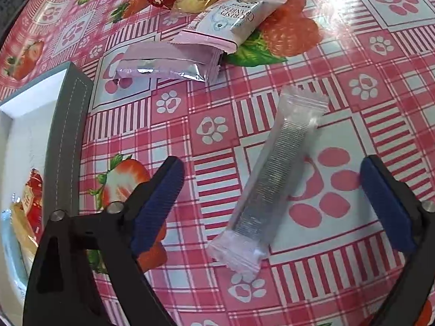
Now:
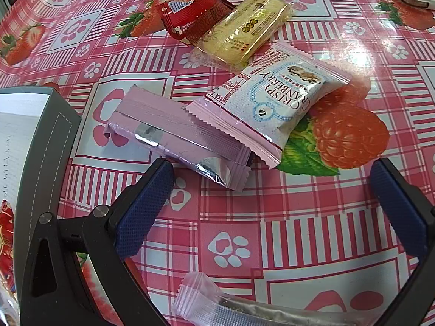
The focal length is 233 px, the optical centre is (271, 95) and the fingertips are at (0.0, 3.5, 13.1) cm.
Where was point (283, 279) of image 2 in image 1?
[255, 143]
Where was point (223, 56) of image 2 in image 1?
[192, 8]
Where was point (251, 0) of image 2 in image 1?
out of view
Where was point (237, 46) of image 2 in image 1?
out of view
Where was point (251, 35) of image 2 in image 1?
out of view
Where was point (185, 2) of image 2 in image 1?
out of view
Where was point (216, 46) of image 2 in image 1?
[187, 2]
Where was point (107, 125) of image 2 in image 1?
[115, 74]
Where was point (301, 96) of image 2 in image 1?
[246, 11]
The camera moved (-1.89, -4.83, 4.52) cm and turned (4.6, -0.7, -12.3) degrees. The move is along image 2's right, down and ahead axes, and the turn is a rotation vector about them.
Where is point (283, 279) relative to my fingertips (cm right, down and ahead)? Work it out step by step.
Same point in image 1: (255, 143)
Lens distortion: too large to triangulate
Estimated depth: about 8.0 cm
Right of the camera: about 0.5 cm
Down from the camera: about 8.3 cm
Offset = (right, down, depth) - fingertips = (0.5, 8.3, 8.0) - (0.0, 3.5, 13.1) = (0.5, 4.8, -5.1) cm
Between the fingers? no
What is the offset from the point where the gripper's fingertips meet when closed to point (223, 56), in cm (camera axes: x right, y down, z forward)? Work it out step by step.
Same point in image 1: (192, 8)
Lens distortion: too large to triangulate
Estimated depth: about 14.0 cm
Right of the camera = (x - centre x) * depth / focal length = (223 - 271) * 14.0 / 233 = -2.9 cm
Down from the camera = (y - centre y) * depth / focal length = (56 - 95) * 14.0 / 233 = -2.3 cm
Offset = (right, down, depth) - fingertips = (-2.9, -2.3, 14.0) - (0.0, 3.5, 13.1) = (-2.9, -5.8, 0.9) cm
Between the fingers? no
